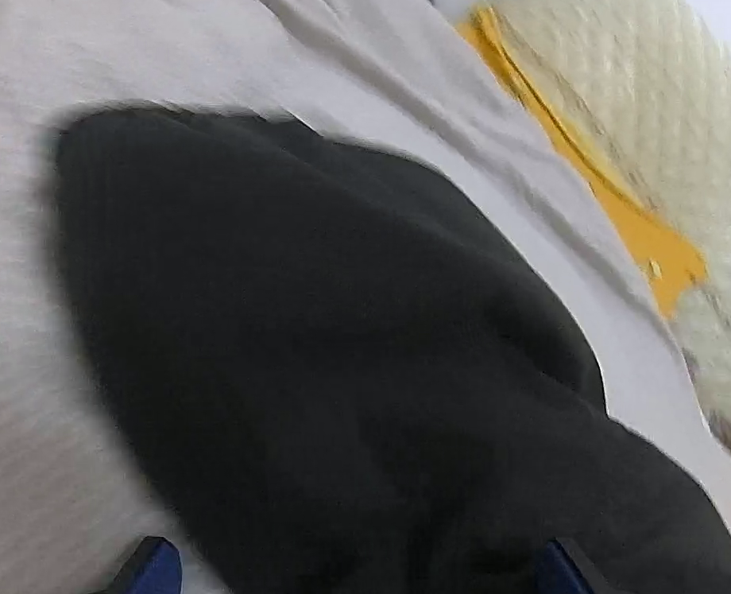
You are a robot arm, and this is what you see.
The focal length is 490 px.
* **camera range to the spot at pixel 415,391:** 12.1 cm.
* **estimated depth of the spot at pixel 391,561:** 9.9 cm.
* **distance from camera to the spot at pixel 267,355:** 11.3 cm.
